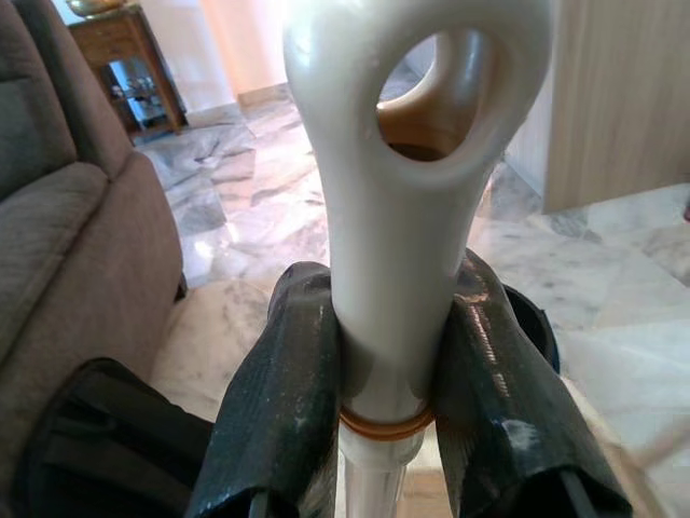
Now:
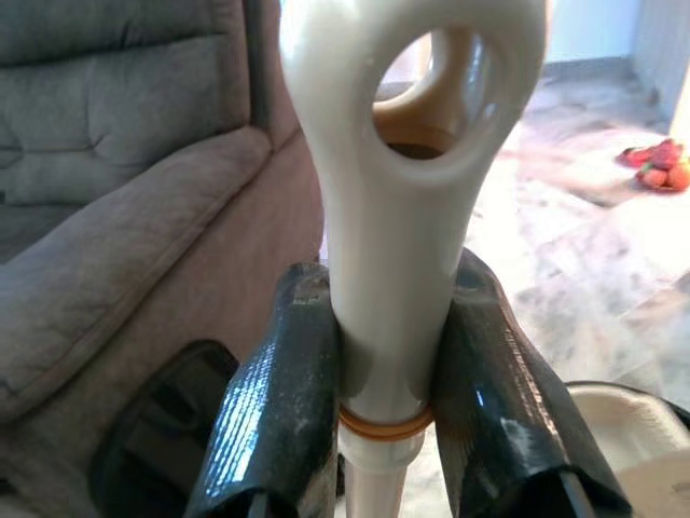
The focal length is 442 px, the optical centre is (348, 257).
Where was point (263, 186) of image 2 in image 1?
[110, 212]
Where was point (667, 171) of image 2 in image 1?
hidden
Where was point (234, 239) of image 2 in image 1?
[96, 264]
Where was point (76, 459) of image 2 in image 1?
out of view
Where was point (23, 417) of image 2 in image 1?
out of view
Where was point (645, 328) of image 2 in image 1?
hidden
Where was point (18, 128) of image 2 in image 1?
out of view
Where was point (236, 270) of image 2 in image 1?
[106, 292]
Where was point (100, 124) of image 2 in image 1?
out of view
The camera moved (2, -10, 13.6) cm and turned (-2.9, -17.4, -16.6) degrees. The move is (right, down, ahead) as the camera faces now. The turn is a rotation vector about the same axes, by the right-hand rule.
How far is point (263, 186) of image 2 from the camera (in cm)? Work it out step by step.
Match in image 1: (110, 212)
Lens distortion: small
With the camera's turn undone = (110, 212) rotated by (2.9, 17.4, 16.6) degrees = (283, 153)
Shift in y = 153 − 186 = -33 px
Pixels from centre = 153 − 257 = -104 px
Depth = (focal length × move down − pixels from centre × move ahead) ÷ shift = (442 × (-10) − (-104) × 13.6) ÷ (-33) = (-4420 − (-1414.4)) ÷ (-33) = -3005.6 ÷ (-33) = 91.1 cm
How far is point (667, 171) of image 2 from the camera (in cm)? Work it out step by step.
Match in image 1: hidden, so can't triangulate
Depth by eye ≈ 143.4 cm
